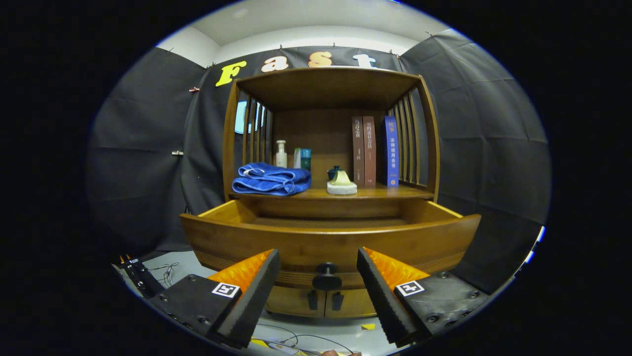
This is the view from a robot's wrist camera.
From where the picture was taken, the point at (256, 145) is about 54.8 cm away.
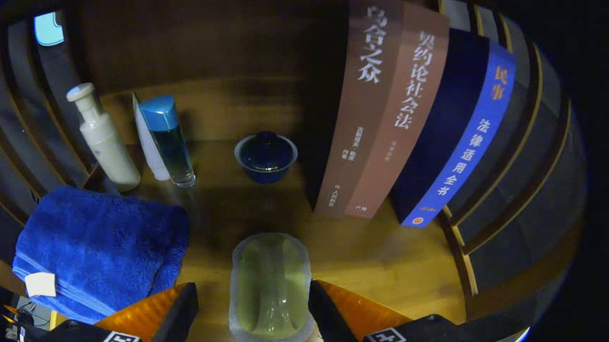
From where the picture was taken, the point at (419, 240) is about 25.8 cm away.
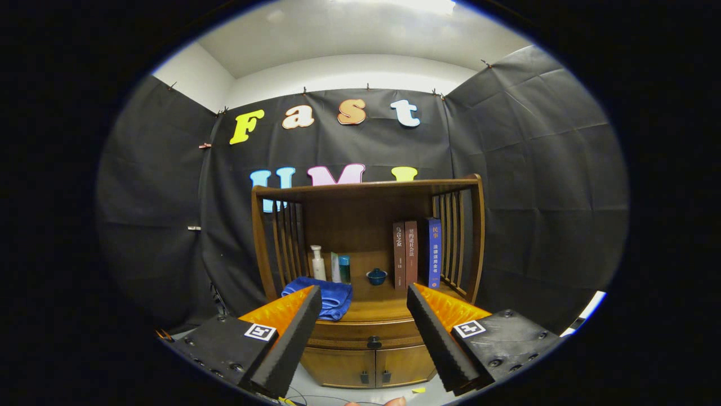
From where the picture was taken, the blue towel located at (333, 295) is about 44.3 cm away.
